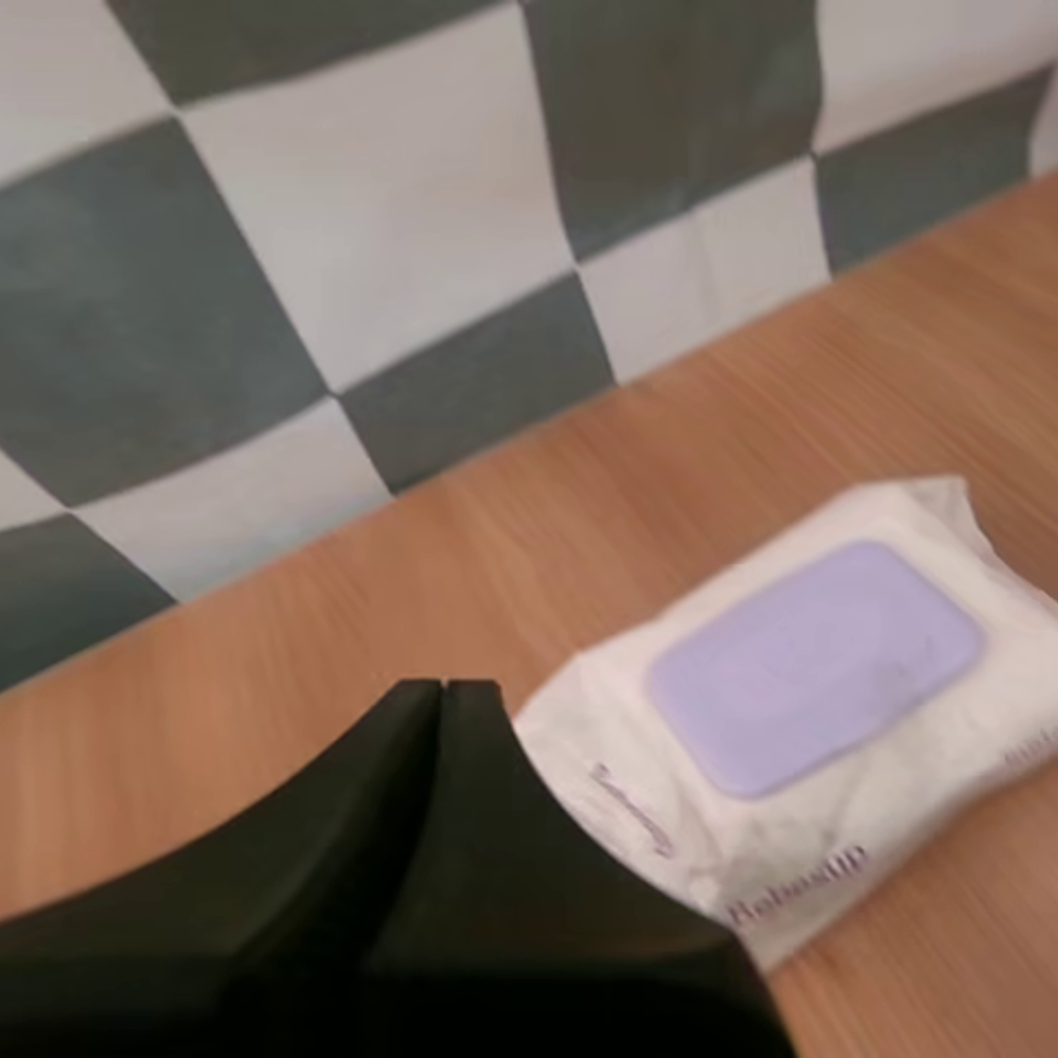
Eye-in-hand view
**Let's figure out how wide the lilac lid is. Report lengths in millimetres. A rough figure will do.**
73 mm

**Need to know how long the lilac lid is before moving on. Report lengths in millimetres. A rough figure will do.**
118 mm

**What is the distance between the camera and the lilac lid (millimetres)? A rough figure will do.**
334 mm

